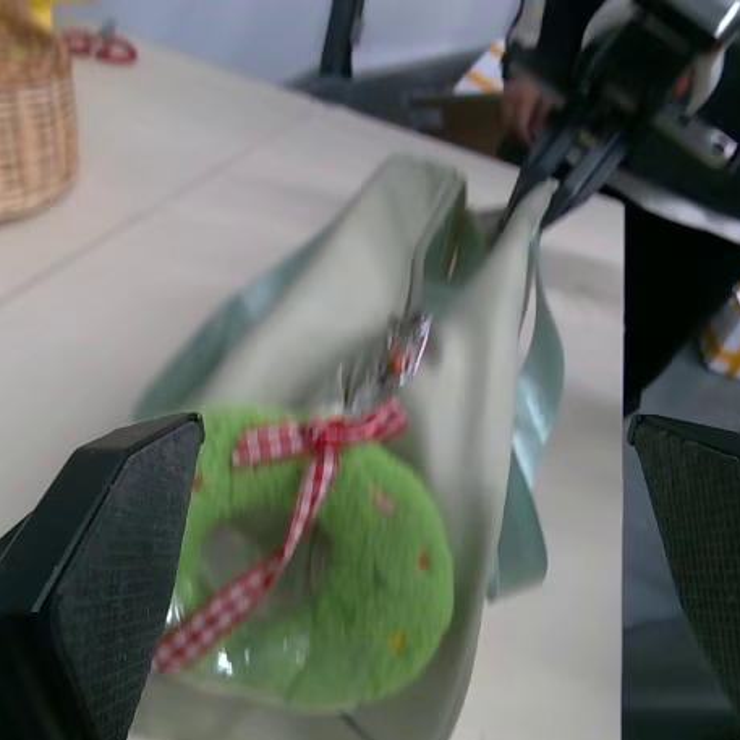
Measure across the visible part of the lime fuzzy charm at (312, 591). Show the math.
Real span ≈ 6.2 cm
Opposite edges: (290, 707), (346, 421)
Apparent span = √((346 - 290)² + (707 - 421)²) = 291 px
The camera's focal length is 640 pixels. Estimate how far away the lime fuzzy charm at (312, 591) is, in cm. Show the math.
Distance = focal length · real span / apparent span = 640 · 6.2 / 291 = 13.6 cm
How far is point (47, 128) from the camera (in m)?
0.423
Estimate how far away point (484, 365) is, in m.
0.162
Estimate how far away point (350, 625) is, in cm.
13.0
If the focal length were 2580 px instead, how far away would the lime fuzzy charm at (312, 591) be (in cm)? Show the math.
Distance = focal length · real span / apparent span = 2580 · 6.2 / 291 = 55.0 cm
